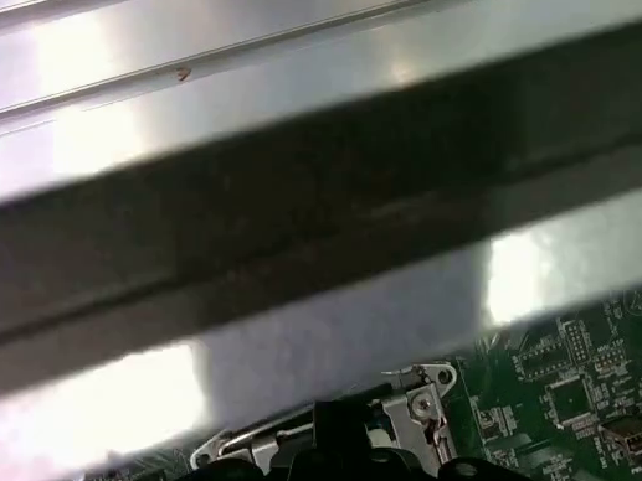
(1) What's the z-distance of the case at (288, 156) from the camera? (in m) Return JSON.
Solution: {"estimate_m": 0.203}
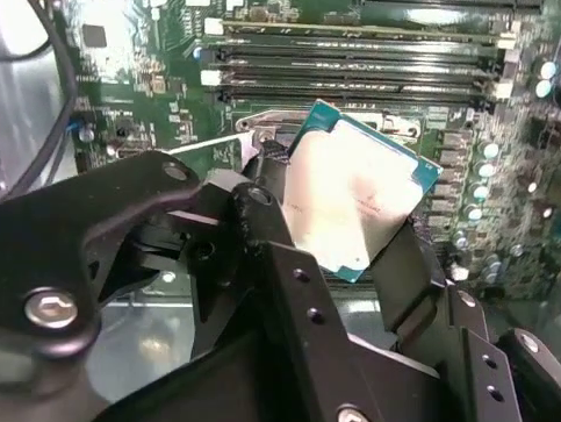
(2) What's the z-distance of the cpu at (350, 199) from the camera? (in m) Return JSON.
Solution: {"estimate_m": 0.142}
